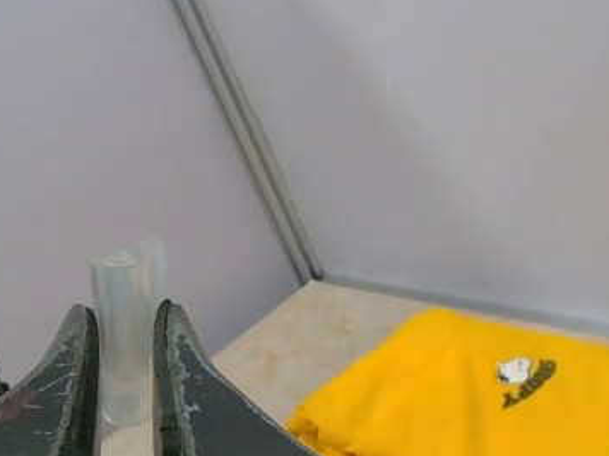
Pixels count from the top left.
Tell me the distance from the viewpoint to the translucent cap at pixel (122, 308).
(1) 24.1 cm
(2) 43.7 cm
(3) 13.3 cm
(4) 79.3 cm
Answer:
(3) 13.3 cm
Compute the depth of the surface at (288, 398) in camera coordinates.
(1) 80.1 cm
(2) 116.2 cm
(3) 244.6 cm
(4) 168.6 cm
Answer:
(1) 80.1 cm
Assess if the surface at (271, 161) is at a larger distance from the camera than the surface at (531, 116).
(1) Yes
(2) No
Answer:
(1) Yes
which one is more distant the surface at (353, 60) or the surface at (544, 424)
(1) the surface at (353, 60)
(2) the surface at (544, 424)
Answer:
(1) the surface at (353, 60)
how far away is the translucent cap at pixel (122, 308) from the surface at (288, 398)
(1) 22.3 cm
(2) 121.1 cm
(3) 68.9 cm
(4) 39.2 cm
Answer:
(3) 68.9 cm
